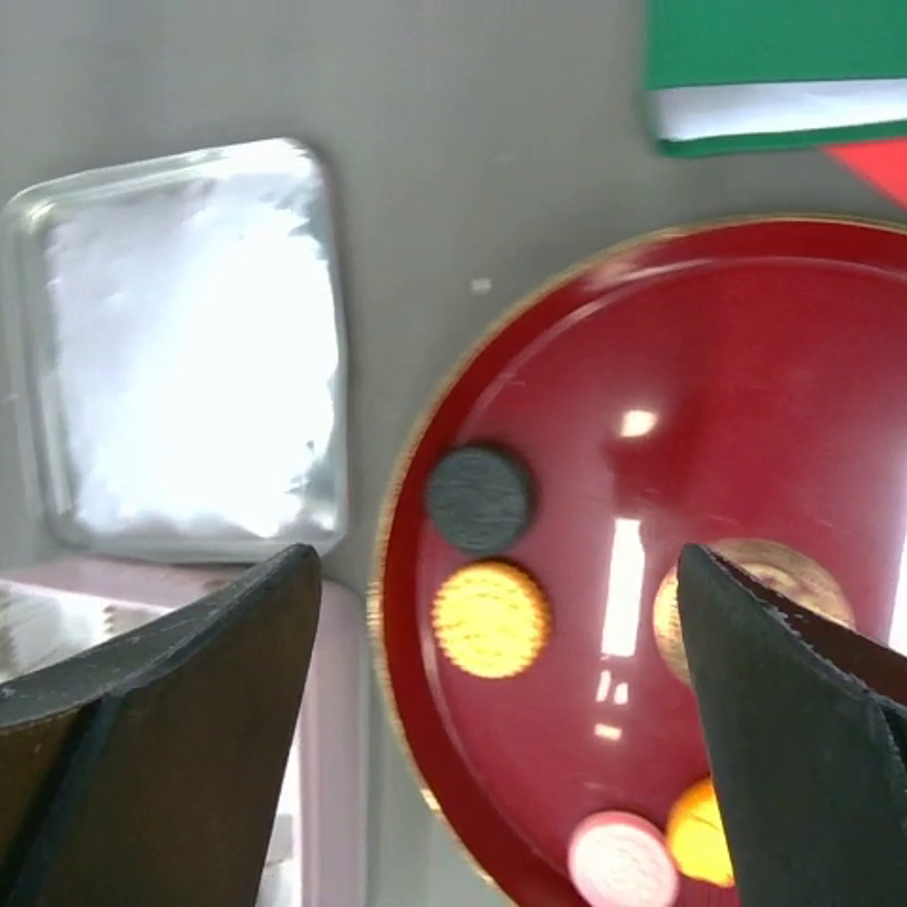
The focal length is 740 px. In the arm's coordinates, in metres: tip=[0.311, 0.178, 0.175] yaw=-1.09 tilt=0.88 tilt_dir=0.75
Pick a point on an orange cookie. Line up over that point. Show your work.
Orange cookie: at (488, 609)
Going straight down, the gripper lands at: (619, 498)
Offset right in the picture ≈ -0.052 m
Offset up in the picture ≈ -0.047 m
Picture right, in the arm's axes = (cos(yaw), sin(yaw)) = (cos(-1.09), sin(-1.09)) = (0.462, -0.887)
Picture up, in the arm's axes = (-sin(yaw), cos(yaw)) = (0.887, 0.462)
Move = offset right · picture right + offset up · picture up = -0.052 · (0.462, -0.887) + (-0.047) · (0.887, 0.462) = (-0.066, 0.024) m
New position = tip + move = (0.311, 0.178) + (-0.066, 0.024) = (0.245, 0.202) m
Distance to move = √((-0.066)² + 0.024²) = 0.070 m
Lined up before moving (within 0.02 m)? 0.070 ≥ 0.02, so no
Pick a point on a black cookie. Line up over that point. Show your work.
Black cookie: at (480, 490)
Going straight down, the gripper lands at: (619, 498)
Offset right in the picture ≈ -0.054 m
Offset up in the picture ≈ 0.002 m
Picture right, in the arm's axes = (cos(yaw), sin(yaw)) = (cos(-1.09), sin(-1.09)) = (0.462, -0.887)
Picture up, in the arm's axes = (-sin(yaw), cos(yaw)) = (0.887, 0.462)
Move = offset right · picture right + offset up · picture up = -0.054 · (0.462, -0.887) + 0.002 · (0.887, 0.462) = (-0.023, 0.049) m
New position = tip + move = (0.311, 0.178) + (-0.023, 0.049) = (0.288, 0.227) m
Distance to move = √((-0.023)² + 0.049²) = 0.054 m
Lined up before moving (within 0.02 m)? 0.054 ≥ 0.02, so no
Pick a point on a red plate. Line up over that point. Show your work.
Red plate: at (749, 378)
Going straight down, the gripper lands at: (619, 498)
Offset right in the picture ≈ 0.048 m
Offset up in the picture ≈ 0.047 m
Picture right, in the arm's axes = (cos(yaw), sin(yaw)) = (cos(-1.09), sin(-1.09)) = (0.462, -0.887)
Picture up, in the arm's axes = (-sin(yaw), cos(yaw)) = (0.887, 0.462)
Move = offset right · picture right + offset up · picture up = 0.048 · (0.462, -0.887) + 0.047 · (0.887, 0.462) = (0.064, -0.021) m
New position = tip + move = (0.311, 0.178) + (0.064, -0.021) = (0.375, 0.157) m
Distance to move = √(0.064² + (-0.021)²) = 0.067 m
Lined up before moving (within 0.02 m)? 0.067 ≥ 0.02, so no
